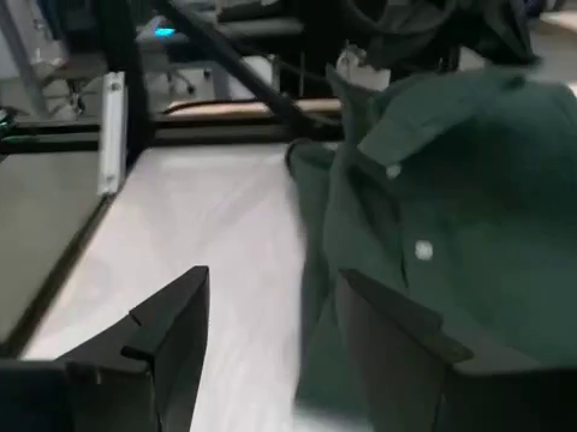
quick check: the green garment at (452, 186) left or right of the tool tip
right
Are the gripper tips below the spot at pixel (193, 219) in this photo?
yes
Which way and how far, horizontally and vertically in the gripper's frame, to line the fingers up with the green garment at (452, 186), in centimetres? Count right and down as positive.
16.8, 3.1
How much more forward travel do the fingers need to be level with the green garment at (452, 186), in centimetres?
20.9
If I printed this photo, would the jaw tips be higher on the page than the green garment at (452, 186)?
no
